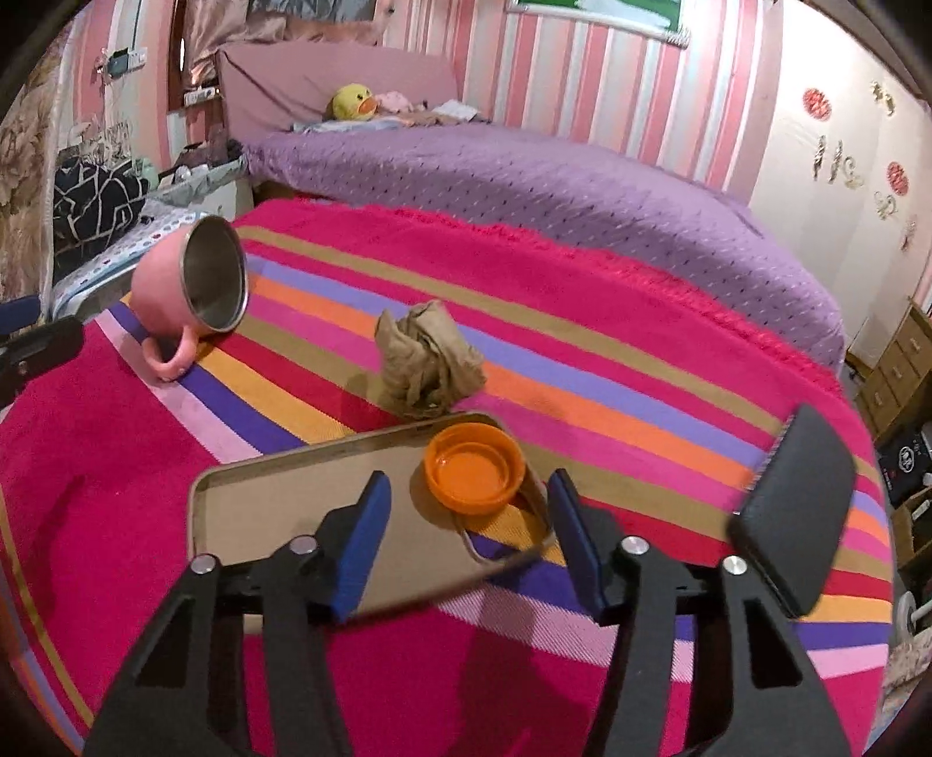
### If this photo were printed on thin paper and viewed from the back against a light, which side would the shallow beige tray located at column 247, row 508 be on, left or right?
Right.

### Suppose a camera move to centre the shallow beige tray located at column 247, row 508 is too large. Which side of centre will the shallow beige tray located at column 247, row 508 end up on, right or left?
Right.

